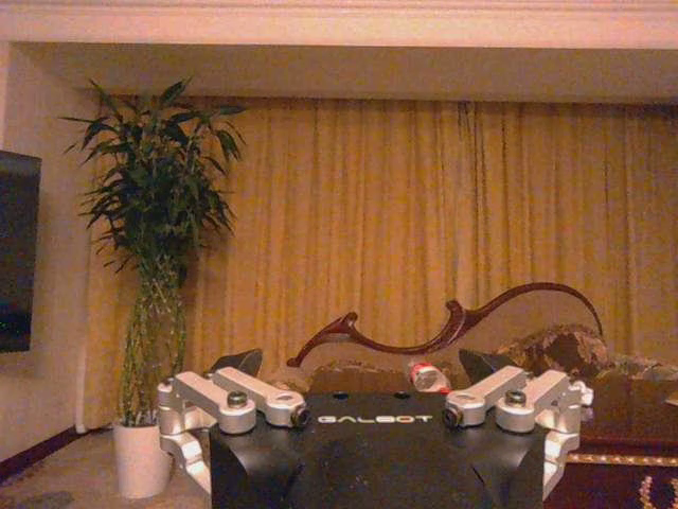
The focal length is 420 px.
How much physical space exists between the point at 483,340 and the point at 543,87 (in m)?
1.64

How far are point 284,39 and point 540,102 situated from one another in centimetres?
186.6

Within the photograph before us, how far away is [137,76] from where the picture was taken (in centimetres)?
252.9

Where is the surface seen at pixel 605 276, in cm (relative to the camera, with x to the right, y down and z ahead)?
(180.2, 11.3, 281.2)

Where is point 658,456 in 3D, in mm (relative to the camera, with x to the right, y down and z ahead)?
(510, 316, 664)

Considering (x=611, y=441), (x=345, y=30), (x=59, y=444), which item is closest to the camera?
(x=611, y=441)

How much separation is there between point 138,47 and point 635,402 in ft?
8.43

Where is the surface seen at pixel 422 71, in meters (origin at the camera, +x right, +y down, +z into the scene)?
(0.472, -1.087, 2.398)

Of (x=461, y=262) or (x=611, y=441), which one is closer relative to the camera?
(x=611, y=441)

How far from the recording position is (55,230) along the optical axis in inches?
99.04

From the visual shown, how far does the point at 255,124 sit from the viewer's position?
9.539 feet

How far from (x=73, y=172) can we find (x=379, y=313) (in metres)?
2.19

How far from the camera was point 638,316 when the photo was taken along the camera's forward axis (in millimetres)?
2782

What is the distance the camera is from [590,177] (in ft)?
9.41

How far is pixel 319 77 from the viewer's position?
2.53 meters

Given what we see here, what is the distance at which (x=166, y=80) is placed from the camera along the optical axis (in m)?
2.56

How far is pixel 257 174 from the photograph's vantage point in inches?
113.44

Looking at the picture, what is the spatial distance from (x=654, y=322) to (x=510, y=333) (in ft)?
4.51

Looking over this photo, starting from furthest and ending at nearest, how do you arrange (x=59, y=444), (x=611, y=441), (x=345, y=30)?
(x=59, y=444)
(x=345, y=30)
(x=611, y=441)

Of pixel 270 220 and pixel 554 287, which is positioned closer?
pixel 554 287

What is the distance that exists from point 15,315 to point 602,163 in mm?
3597

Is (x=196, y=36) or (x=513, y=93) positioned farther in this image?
(x=513, y=93)

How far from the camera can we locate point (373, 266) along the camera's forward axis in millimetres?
2832
